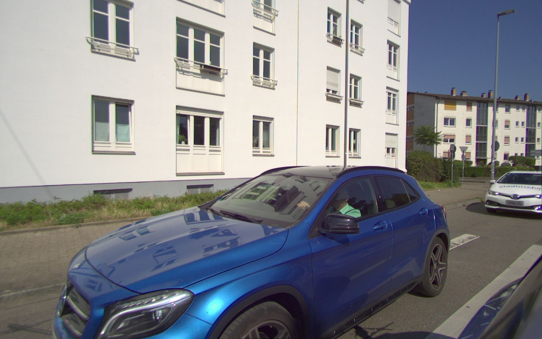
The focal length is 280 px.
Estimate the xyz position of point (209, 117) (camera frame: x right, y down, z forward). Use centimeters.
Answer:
(-251, -202, 1216)

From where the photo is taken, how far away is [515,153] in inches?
2031

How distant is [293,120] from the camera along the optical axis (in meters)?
12.5

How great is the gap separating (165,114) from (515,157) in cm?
6176

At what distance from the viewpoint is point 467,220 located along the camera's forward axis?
317 inches

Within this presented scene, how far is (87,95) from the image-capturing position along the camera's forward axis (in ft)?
25.5

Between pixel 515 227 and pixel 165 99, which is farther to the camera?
pixel 165 99

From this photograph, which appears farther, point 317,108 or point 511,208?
point 317,108

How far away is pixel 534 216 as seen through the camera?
866cm

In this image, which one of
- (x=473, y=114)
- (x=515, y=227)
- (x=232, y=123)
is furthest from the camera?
(x=473, y=114)

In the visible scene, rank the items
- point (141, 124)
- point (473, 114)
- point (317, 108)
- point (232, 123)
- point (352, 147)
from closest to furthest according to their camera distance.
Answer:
point (141, 124) → point (232, 123) → point (317, 108) → point (352, 147) → point (473, 114)

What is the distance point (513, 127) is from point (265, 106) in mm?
60427

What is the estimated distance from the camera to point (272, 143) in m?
12.0

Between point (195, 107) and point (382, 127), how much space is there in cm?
1201

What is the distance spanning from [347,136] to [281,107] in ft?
15.8

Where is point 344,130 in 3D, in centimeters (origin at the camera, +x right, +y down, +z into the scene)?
(408, -179, 1477)

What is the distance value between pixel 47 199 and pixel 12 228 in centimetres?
214

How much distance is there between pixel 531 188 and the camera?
8.69 meters

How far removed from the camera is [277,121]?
12.0 meters

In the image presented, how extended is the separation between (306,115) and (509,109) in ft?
194

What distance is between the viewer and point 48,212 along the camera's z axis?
6.23 m

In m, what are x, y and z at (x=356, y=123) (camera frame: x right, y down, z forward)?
(4.92, -2.25, 15.44)

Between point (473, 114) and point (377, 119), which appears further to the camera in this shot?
point (473, 114)
